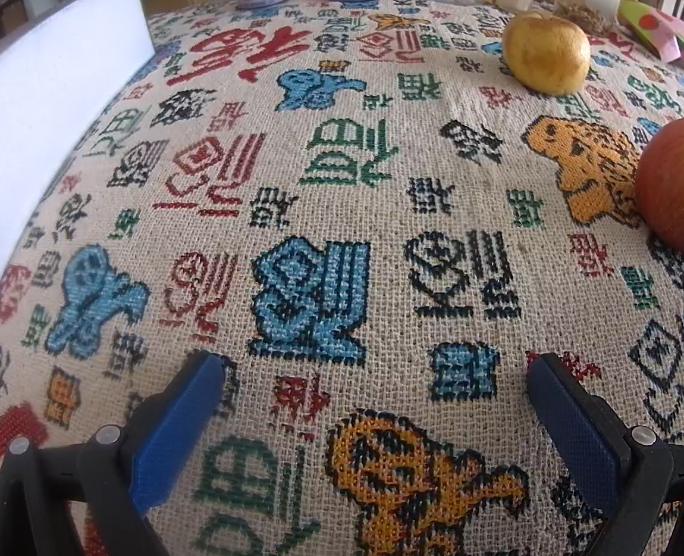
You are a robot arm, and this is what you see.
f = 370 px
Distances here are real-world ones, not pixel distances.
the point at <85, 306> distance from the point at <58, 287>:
2.8 centimetres
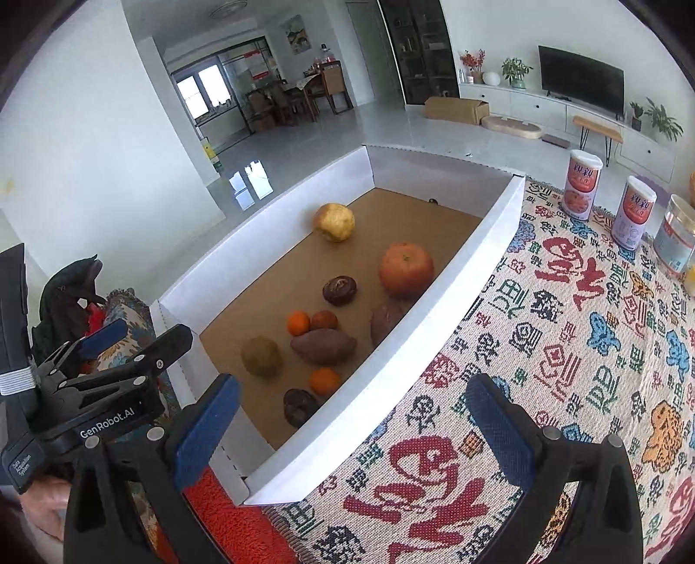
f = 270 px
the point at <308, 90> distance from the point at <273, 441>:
439.9 centimetres
